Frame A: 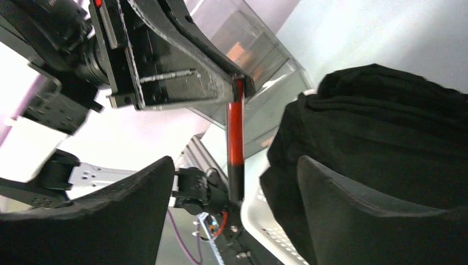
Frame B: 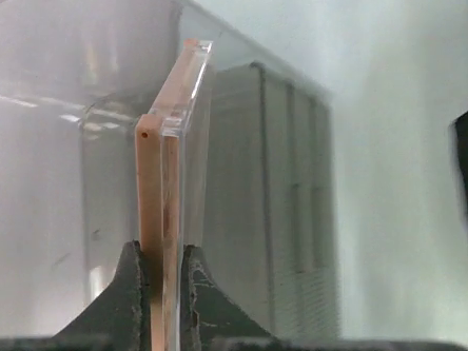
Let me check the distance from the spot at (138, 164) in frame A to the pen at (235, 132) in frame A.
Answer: The distance is about 738 mm.
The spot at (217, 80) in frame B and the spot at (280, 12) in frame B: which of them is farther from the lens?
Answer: The spot at (280, 12) in frame B, it's more distant.
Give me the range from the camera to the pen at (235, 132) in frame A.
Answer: The depth is 171 mm.
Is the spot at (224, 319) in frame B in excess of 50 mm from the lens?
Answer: Yes
